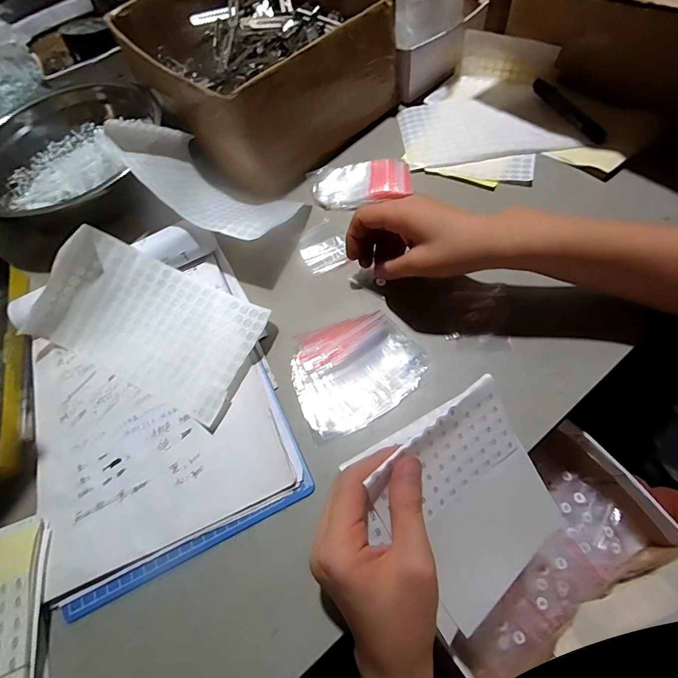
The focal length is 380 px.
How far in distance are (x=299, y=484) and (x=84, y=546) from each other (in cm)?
17.4

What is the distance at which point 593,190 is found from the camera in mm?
440

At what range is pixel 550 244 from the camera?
29.3cm

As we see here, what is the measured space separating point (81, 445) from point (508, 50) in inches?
26.98

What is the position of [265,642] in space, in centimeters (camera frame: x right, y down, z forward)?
(-5.3, 21.7, 27.3)

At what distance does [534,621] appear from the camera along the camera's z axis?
354 mm

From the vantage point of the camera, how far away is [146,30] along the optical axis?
52.9 centimetres

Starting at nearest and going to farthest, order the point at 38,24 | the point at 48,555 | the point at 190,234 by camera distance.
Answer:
the point at 48,555
the point at 190,234
the point at 38,24

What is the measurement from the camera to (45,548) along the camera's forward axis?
296mm

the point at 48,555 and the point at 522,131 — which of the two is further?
the point at 522,131

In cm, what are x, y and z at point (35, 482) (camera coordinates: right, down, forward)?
(-26.4, 12.5, 33.1)

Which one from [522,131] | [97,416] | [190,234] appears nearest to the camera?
[97,416]

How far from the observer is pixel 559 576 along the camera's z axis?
366mm

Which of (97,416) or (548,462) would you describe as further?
(548,462)

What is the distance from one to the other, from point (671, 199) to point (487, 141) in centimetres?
21.1

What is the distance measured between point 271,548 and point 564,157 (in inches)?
20.37

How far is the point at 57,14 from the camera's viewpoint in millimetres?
657

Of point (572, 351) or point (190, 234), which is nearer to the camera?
point (572, 351)

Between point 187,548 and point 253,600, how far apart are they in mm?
64

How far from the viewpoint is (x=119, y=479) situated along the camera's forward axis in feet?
1.071

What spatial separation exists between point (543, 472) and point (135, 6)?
772mm

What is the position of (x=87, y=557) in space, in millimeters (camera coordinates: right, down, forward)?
(-195, 170, 296)

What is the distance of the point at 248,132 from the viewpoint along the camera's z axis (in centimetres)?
40.5
